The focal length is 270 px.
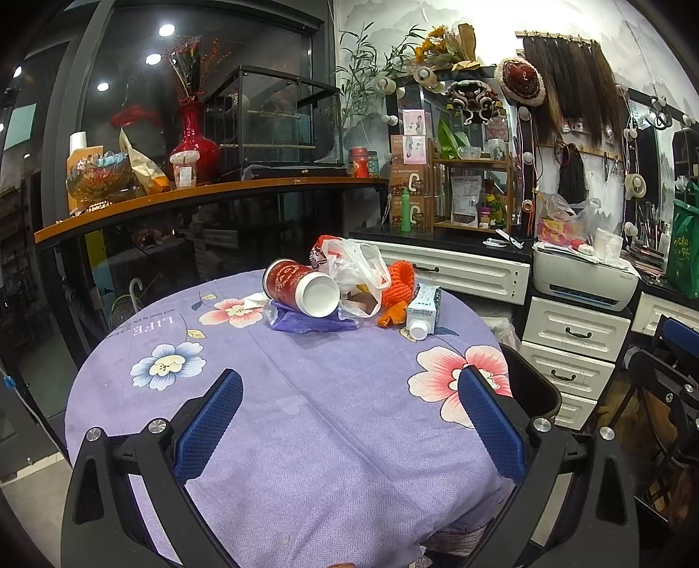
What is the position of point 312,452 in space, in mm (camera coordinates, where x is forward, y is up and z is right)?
(217, -148, -36)

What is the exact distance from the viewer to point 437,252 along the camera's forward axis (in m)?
0.95

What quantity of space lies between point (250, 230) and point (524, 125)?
5.976 ft

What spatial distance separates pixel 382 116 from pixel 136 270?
1709 mm

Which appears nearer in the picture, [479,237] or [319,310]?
[319,310]

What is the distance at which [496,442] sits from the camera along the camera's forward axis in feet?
0.23

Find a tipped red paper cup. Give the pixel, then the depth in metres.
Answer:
(302, 286), 0.365 metres

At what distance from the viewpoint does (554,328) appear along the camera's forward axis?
29.04 inches

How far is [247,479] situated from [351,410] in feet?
0.43

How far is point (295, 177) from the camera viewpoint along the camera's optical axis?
922 millimetres

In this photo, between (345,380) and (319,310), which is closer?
(345,380)

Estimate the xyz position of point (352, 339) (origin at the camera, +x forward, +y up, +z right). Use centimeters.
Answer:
(40.9, -7.1, 0.3)

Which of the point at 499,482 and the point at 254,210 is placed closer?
the point at 499,482

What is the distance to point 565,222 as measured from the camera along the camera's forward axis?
0.67m

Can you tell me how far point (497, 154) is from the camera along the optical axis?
82.8cm

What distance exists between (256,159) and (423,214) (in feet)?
2.59

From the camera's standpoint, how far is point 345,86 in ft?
4.08

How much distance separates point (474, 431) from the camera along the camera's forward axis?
22.2 centimetres
